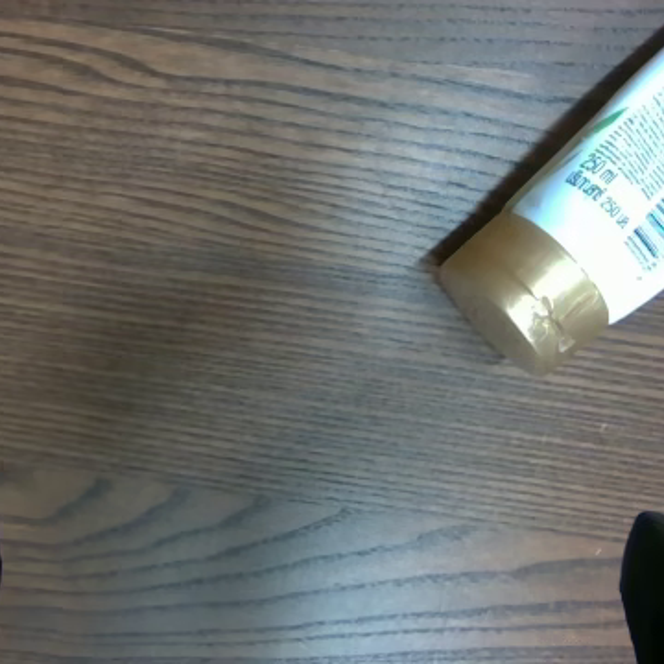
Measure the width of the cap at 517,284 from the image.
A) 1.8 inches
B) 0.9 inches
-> A)
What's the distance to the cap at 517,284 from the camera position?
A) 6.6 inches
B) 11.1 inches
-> A)
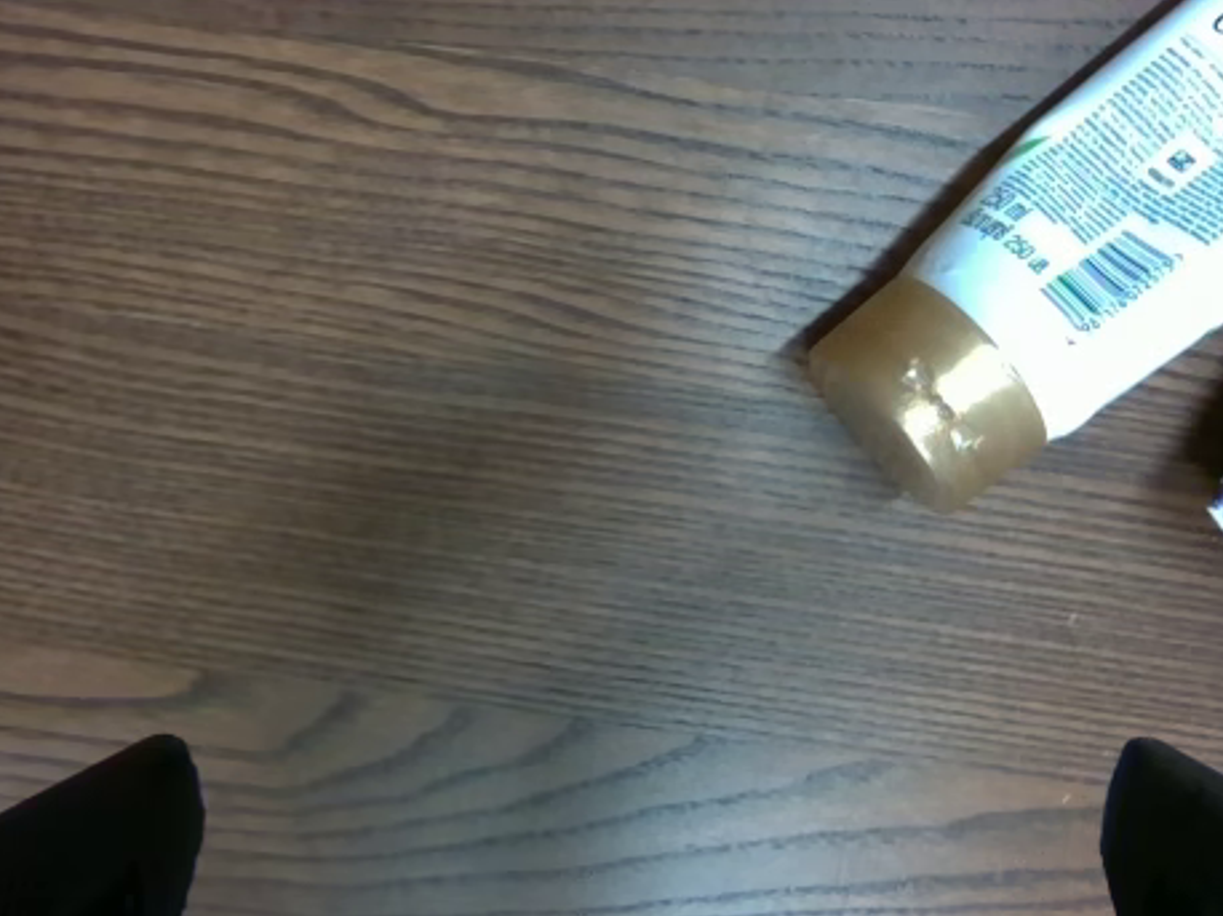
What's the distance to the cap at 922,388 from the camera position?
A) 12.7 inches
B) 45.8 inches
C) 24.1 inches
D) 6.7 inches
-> D)
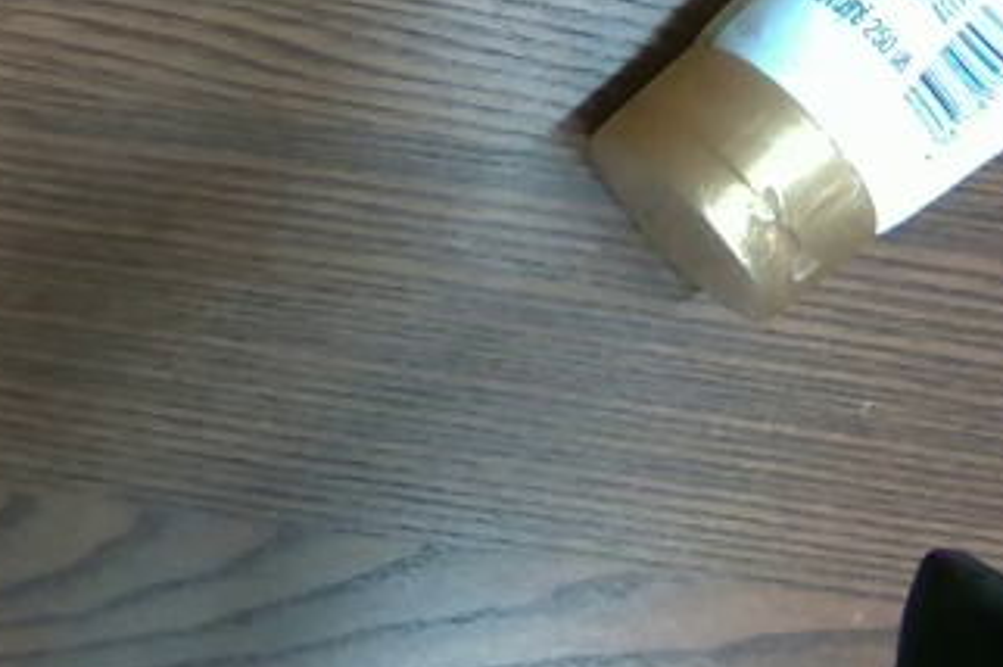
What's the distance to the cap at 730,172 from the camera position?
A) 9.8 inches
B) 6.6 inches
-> B)
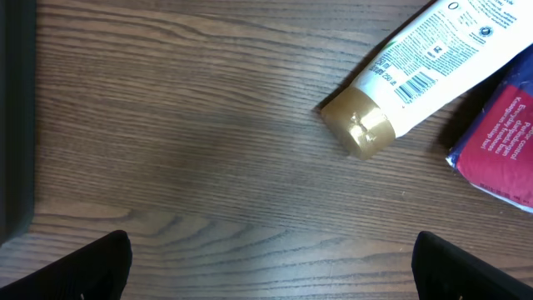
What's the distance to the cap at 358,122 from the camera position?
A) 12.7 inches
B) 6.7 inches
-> B)
